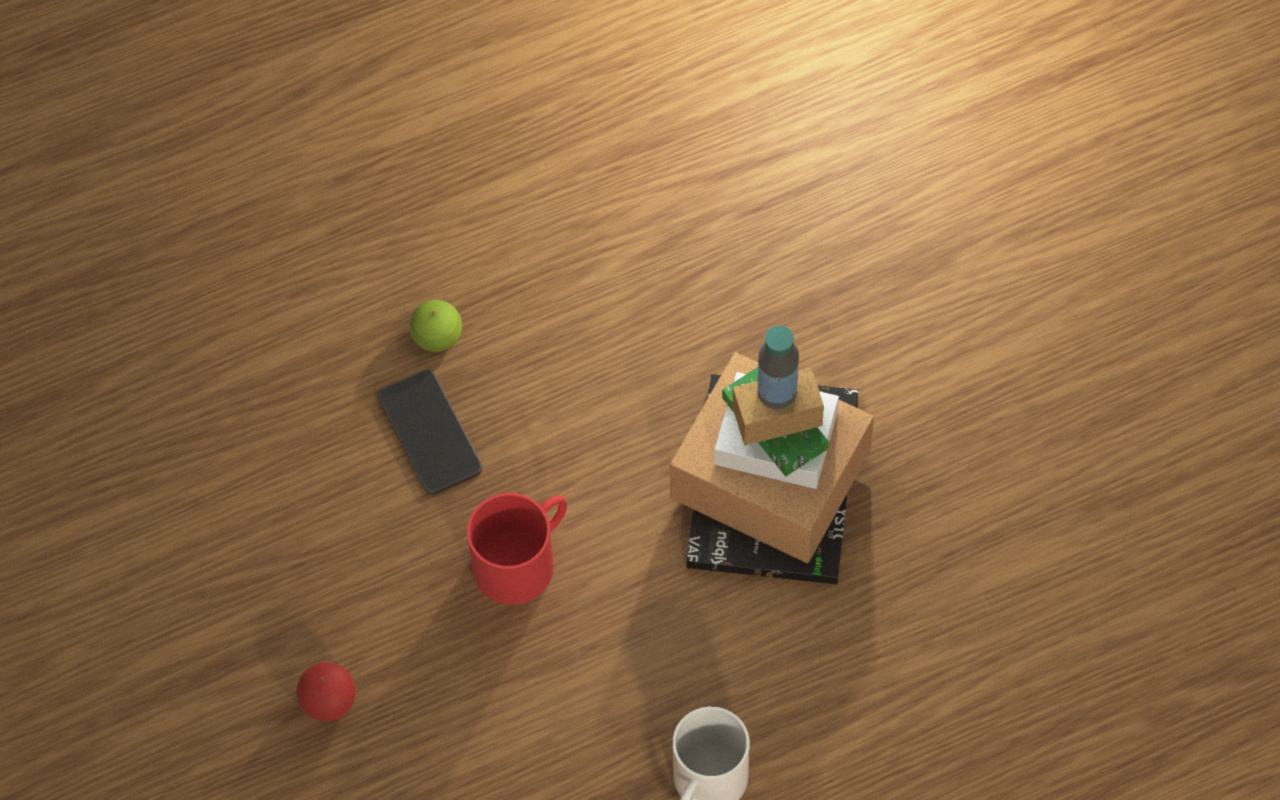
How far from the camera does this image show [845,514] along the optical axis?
381.3cm

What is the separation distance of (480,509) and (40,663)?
0.519 meters

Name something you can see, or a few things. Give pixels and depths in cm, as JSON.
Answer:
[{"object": "bottle", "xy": [778, 368], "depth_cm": 354.1}, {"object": "box", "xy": [777, 420], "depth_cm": 362.7}]

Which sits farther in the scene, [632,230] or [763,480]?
[632,230]

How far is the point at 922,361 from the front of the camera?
12.787 ft

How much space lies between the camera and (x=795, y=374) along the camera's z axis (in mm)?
3571

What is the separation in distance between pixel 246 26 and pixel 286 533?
2.234 feet

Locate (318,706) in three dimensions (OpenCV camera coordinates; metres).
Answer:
(-0.349, 0.332, 3.668)

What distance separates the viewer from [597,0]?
162.35 inches

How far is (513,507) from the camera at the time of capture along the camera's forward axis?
3749 millimetres

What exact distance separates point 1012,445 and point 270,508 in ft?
2.774

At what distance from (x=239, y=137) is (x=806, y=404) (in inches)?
33.20

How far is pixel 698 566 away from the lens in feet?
12.395

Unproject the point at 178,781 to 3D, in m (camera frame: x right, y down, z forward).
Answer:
(-0.503, 0.416, 3.685)

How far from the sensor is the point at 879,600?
3.766m

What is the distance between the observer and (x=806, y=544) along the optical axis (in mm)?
3721

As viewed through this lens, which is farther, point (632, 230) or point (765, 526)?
point (632, 230)
